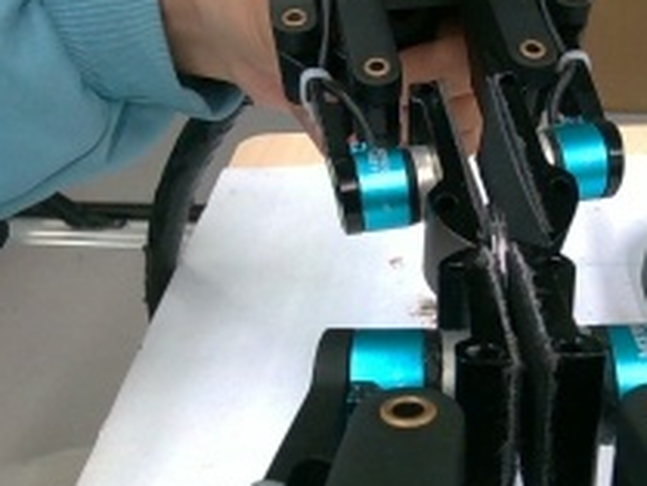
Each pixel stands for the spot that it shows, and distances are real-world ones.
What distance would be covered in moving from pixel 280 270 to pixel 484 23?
300mm

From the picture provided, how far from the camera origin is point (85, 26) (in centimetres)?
28.7

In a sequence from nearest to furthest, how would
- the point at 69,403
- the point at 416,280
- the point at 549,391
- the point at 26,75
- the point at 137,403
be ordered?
the point at 549,391 < the point at 26,75 < the point at 137,403 < the point at 416,280 < the point at 69,403

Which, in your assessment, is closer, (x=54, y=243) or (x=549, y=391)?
(x=549, y=391)

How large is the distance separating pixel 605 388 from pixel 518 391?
0.44 inches

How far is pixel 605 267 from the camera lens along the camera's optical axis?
1.335 feet

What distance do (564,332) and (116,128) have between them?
0.277 meters

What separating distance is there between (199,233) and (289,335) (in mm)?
132

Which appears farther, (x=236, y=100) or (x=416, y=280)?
(x=416, y=280)

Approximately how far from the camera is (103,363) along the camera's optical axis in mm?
1424

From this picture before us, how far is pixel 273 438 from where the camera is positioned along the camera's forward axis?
34.0 cm

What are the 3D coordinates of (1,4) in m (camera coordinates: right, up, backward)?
(-0.120, 0.090, -0.282)

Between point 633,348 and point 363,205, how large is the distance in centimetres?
7.3

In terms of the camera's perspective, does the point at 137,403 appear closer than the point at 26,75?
No

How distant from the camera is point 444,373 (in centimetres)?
8.6

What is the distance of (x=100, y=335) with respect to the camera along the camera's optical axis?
1.495m

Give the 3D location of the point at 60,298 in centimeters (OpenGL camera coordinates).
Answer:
(-57.8, -12.8, -161.0)

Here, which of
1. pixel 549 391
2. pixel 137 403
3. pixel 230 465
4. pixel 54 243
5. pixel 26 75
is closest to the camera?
pixel 549 391

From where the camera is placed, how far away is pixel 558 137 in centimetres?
14.7

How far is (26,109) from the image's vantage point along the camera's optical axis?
11.86 inches

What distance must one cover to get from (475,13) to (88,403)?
4.306 ft

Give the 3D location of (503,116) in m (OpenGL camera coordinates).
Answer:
(0.040, 0.028, -0.145)

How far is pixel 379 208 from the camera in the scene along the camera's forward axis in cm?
14.5
